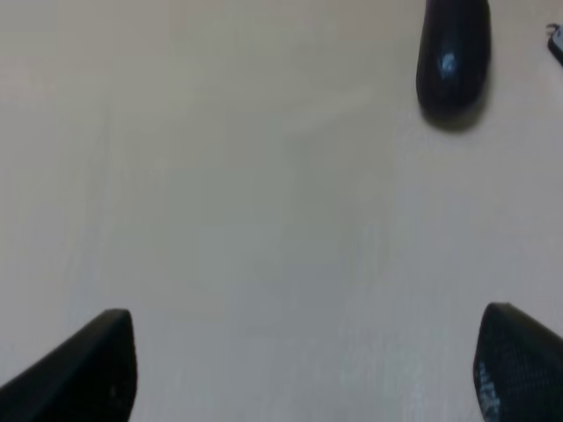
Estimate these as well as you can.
Estimate the distance from the camera to the spot at (325,378). Report lengths in cm. Tell me briefly.
27.0 cm or so.

I want to know how far the spot at (270,119) is from the camera. Report lengths in cm. Tell me briefly.
About 31.8 cm.

Work out how far the spot at (29,313) is from the camera's viewpoint. Report lengths in cm. Tell me briefly.
Maybe 27.5 cm.

quick q: the spot at (276,156) under 60 cm from the cam?
Yes.

